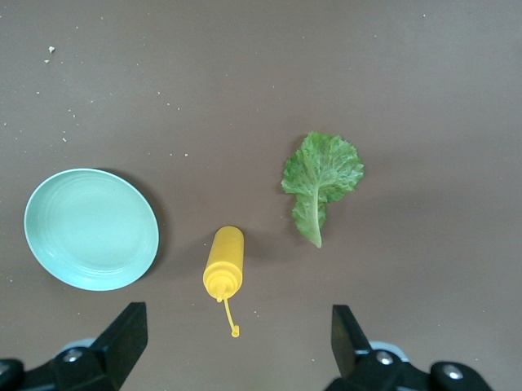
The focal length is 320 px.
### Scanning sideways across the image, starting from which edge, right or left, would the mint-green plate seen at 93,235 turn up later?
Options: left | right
right

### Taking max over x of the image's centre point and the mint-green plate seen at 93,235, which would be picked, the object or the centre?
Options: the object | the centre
the centre

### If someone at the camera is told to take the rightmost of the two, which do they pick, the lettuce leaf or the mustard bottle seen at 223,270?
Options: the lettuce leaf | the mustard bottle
the lettuce leaf

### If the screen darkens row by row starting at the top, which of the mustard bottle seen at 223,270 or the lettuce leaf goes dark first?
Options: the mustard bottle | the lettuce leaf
the lettuce leaf

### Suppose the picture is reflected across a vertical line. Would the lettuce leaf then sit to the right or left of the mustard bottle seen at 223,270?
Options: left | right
left

